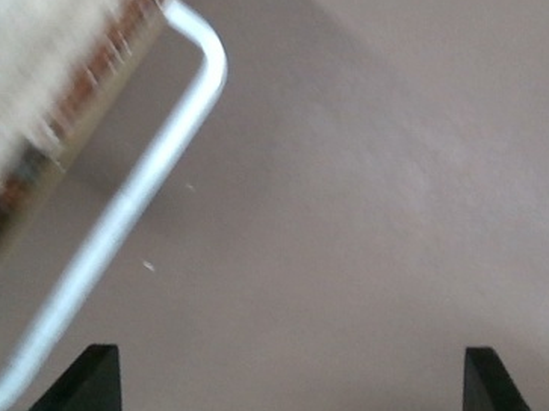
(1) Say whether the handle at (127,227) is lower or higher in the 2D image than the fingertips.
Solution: higher
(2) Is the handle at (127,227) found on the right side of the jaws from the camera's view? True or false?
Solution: false
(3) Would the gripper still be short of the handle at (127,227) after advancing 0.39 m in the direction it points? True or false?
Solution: false
